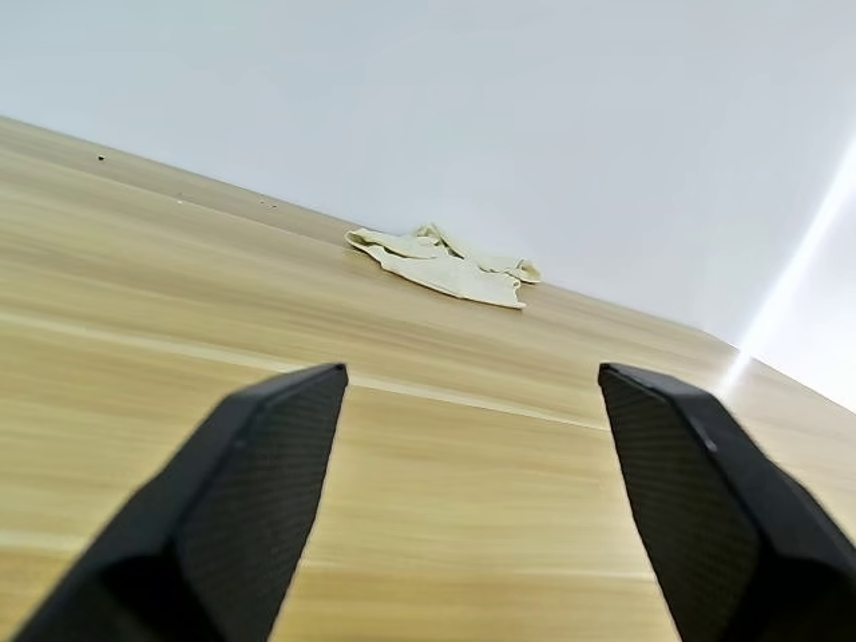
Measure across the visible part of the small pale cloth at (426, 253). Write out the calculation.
True span ≈ 24.4 cm
Edges: (361, 228), (517, 289)
Span in pixels = √((517 − 361)² + (289 − 228)²) = 168 px
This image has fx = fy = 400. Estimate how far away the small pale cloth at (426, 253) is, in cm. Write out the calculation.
Depth = focal length × true span ÷ span in pixels = 400 × 24.4 ÷ 168 = 58.1 cm
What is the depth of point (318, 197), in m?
0.603
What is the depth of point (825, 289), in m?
0.808
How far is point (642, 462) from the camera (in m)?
0.079
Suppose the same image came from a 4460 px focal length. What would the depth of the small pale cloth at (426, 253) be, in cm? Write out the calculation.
Depth = focal length × true span ÷ span in pixels = 4460 × 24.4 ÷ 168 = 647.8 cm
